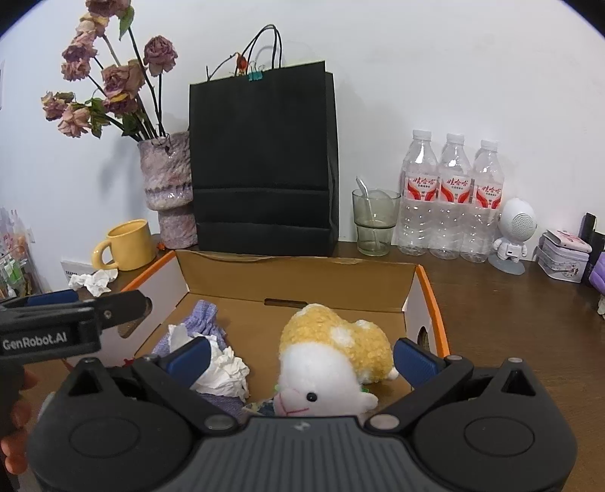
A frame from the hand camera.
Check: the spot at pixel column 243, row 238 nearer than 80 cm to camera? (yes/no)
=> yes
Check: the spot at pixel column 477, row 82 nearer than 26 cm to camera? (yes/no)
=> no
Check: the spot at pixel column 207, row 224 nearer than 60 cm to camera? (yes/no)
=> yes
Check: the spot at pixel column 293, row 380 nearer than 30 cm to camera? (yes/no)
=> yes
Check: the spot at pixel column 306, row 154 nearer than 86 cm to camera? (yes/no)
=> yes
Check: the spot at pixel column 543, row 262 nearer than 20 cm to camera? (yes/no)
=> no
